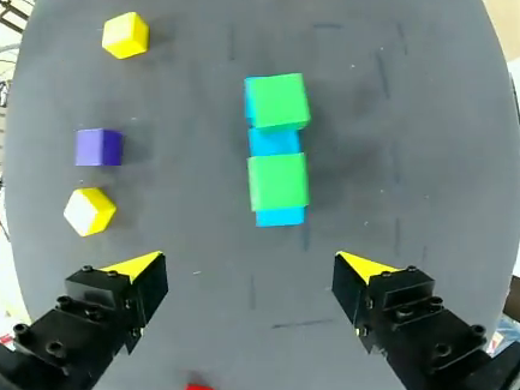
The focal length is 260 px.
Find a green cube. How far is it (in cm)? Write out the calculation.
Position in the image: (276, 175)
Endpoints: (249, 184), (306, 180)
Size in the image = √((306 - 249)² + (184 - 180)²) = 57 px
Real size ≈ 3.1 cm
Distance = focal length × real size / size in the image = 260 × 3.1 / 57 = 14.1 cm
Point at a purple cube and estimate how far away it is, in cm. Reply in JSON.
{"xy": [100, 145], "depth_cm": 17.4}
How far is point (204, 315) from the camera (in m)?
0.196
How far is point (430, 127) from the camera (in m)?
0.188
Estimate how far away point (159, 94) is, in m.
0.202
